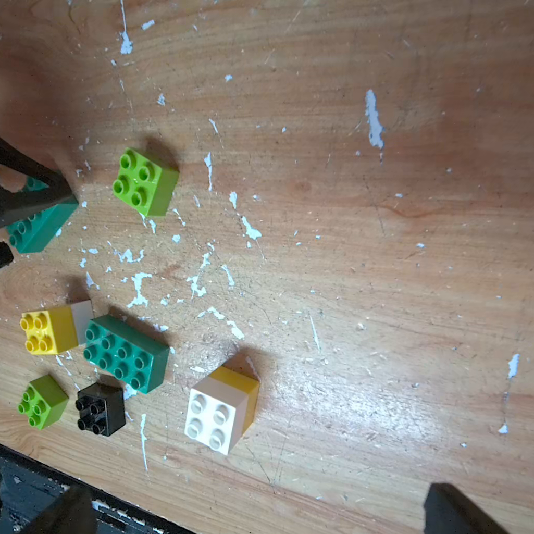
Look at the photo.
In the real world, how wide is the lime brick at (x=146, y=181) (meters)? Answer in JSON.
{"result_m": 0.036}

How far away from the viewer does the lime brick at (x=146, y=181) sit (meters)? Answer in JSON.
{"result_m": 0.222}

